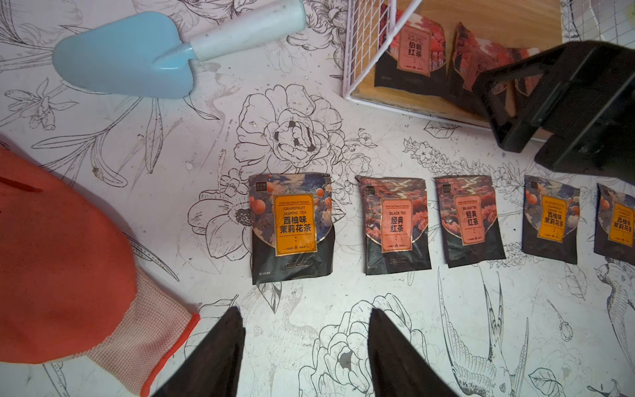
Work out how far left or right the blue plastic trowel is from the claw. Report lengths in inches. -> Best guess: 5.7 inches left.
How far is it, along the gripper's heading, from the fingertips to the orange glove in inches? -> 1.9 inches.
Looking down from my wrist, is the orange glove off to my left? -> yes
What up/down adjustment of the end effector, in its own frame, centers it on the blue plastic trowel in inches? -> Offset is 4.0 inches up.
